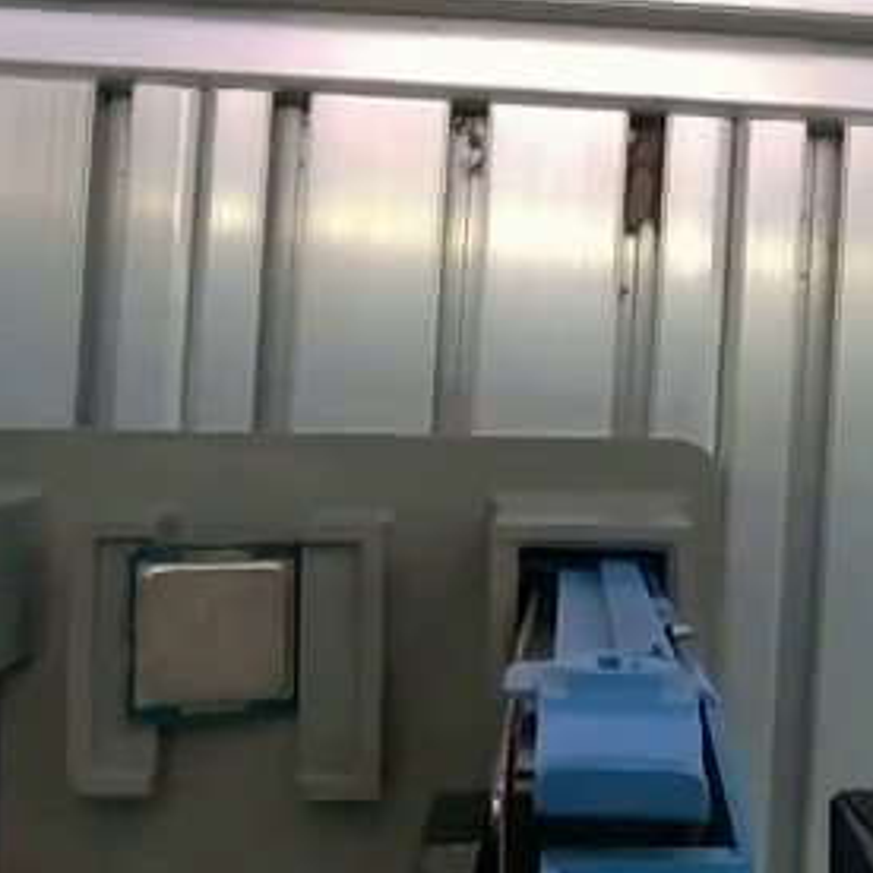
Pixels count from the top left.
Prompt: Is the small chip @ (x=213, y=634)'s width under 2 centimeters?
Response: No.

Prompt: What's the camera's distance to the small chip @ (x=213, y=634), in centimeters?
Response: 26

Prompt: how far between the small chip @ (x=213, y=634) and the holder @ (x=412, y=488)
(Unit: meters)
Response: 0.05

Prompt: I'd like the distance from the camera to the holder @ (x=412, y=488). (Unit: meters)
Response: 0.27

